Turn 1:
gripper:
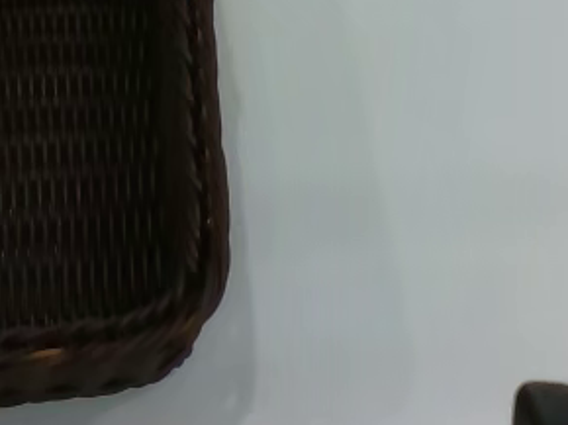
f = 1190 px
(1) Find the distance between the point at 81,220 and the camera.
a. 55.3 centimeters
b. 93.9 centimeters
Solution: a
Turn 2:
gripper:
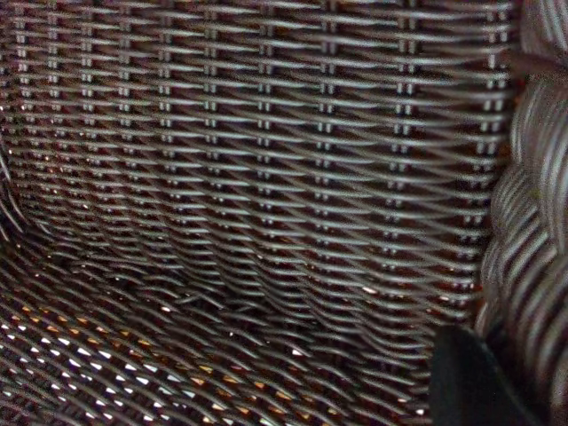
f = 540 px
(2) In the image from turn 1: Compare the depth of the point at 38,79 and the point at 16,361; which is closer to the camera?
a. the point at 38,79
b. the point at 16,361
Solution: b
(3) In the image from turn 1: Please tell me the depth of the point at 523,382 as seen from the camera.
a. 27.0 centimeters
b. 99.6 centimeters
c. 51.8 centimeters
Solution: c
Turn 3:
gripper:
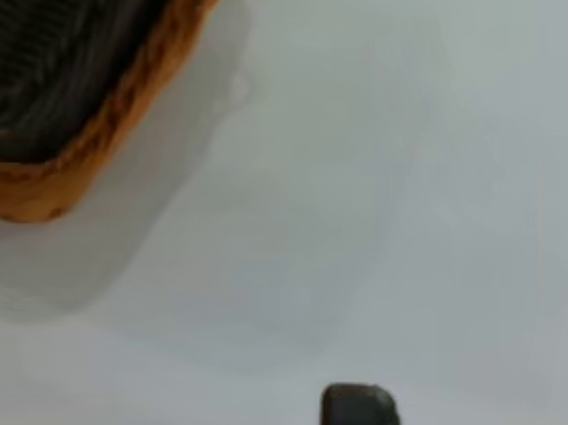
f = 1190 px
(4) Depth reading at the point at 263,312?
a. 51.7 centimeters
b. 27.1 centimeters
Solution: a
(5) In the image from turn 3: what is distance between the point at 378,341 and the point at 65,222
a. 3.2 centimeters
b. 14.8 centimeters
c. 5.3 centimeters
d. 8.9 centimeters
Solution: b
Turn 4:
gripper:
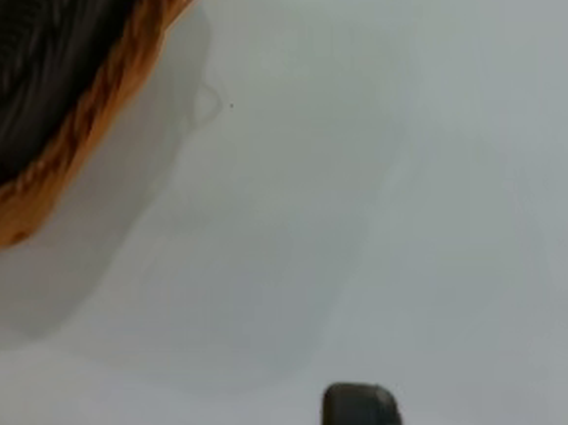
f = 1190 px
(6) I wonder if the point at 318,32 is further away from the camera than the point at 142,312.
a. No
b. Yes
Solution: b
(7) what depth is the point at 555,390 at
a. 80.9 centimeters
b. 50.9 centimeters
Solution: b
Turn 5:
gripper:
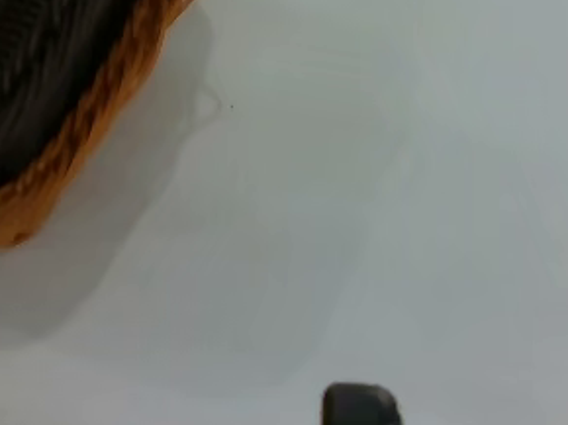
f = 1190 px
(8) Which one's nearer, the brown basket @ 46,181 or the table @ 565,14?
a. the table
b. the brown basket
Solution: b
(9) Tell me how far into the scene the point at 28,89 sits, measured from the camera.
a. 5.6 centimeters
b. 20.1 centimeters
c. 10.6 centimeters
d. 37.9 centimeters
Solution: d
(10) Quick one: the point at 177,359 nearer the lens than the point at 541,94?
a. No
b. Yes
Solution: b
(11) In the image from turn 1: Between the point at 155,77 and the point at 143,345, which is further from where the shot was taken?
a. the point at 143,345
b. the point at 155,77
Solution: b
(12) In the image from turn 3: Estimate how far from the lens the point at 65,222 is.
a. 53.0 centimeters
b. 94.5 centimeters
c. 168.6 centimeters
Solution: a
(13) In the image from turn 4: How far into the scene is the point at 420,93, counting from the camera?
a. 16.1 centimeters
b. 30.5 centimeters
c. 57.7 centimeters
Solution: c
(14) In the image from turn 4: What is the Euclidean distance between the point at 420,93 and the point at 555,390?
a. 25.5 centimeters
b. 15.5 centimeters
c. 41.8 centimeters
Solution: b
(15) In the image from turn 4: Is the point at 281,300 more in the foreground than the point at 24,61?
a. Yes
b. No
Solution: b
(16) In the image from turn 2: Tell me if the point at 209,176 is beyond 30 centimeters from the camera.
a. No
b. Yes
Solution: a
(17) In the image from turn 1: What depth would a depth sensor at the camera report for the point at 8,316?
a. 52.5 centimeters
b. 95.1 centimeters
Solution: a
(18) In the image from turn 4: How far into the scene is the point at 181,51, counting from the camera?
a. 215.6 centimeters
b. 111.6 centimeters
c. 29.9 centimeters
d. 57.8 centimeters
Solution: d
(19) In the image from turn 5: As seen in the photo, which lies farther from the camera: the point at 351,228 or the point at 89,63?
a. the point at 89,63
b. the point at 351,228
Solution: b
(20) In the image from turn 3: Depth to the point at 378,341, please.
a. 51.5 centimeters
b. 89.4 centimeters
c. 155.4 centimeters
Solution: a
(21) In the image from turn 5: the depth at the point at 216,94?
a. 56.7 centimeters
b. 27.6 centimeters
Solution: a
